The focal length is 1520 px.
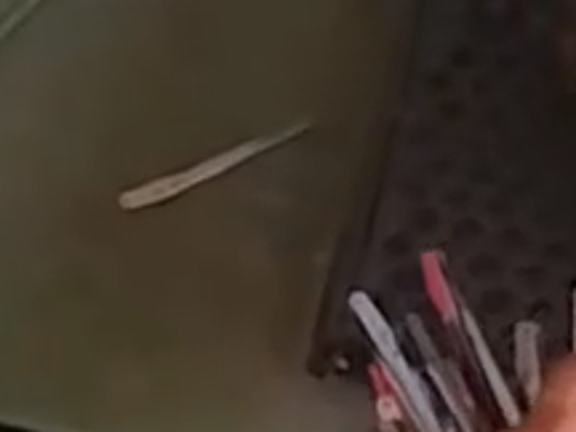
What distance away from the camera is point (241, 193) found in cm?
49.4

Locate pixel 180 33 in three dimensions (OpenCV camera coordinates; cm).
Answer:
(-3.7, -6.2, 51.8)

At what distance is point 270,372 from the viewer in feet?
1.566

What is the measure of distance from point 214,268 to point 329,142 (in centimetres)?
5.6

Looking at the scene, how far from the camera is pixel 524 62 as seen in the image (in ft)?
1.435

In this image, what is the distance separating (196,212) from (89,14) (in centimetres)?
8.2

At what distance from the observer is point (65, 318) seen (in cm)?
48.4

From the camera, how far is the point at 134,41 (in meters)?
0.516

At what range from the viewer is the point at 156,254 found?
1.613 ft

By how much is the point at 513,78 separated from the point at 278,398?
0.122 meters

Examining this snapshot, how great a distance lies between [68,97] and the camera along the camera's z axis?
0.508 metres

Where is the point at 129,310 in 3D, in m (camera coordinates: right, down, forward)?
(-0.051, 0.030, 0.487)

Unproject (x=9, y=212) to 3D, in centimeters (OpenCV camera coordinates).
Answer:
(-9.1, -0.1, 49.3)

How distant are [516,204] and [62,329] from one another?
152 mm

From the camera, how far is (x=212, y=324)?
1.589 feet

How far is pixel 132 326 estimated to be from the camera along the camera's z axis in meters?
0.485

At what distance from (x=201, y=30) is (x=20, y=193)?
0.084 meters
